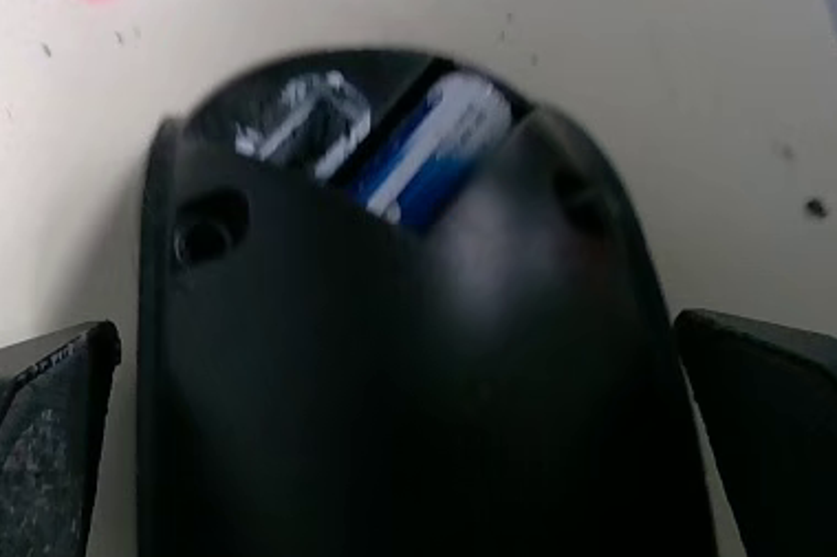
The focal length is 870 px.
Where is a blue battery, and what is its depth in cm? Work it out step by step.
Pixel: (421, 166)
Edges: (401, 122), (467, 178)
Size in pixels = sqrt((467 - 401)**2 + (178 - 122)**2) = 87 px
Real size ~ 1.1 cm
Distance = focal length * real size / size in pixels = 870 * 1.1 / 87 = 11.0 cm
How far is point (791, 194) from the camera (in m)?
0.125
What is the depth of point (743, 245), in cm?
12.1
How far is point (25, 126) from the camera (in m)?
0.122
